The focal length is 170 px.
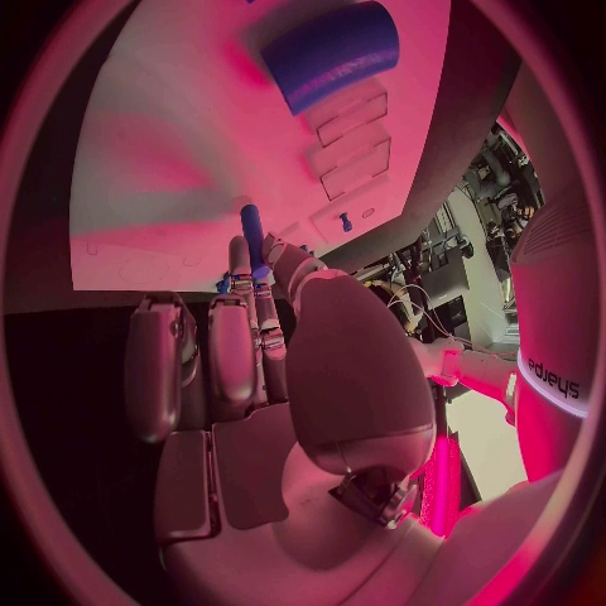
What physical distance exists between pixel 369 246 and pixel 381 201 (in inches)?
9.50

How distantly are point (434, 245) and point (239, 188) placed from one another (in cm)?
162.5

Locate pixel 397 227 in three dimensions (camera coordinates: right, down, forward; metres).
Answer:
(0.260, -0.157, 0.385)

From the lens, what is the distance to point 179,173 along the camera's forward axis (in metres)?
0.091

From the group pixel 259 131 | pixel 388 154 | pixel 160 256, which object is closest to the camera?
pixel 259 131

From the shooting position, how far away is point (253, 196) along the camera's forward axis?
14.6 centimetres

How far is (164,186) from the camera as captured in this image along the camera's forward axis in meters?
0.092

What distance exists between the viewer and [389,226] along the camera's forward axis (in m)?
0.360

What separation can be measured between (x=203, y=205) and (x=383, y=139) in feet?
0.522

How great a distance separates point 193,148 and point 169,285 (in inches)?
7.77

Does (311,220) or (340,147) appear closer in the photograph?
(340,147)

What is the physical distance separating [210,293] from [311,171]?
27.3 centimetres

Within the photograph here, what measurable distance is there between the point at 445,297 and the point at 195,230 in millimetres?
1714

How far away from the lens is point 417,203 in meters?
0.284

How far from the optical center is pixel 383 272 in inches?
66.01

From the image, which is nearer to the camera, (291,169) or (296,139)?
(296,139)

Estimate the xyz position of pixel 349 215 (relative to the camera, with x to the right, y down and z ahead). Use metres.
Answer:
(0.074, -0.102, 0.229)

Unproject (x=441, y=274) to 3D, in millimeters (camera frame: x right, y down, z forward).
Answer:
(1245, -194, 1159)

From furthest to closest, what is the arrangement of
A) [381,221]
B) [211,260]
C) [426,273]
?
[426,273] → [381,221] → [211,260]

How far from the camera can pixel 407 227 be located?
0.410 m

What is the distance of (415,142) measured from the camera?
0.417 ft

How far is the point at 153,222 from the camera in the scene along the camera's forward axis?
0.112 metres

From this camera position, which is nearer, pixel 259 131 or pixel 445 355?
pixel 259 131
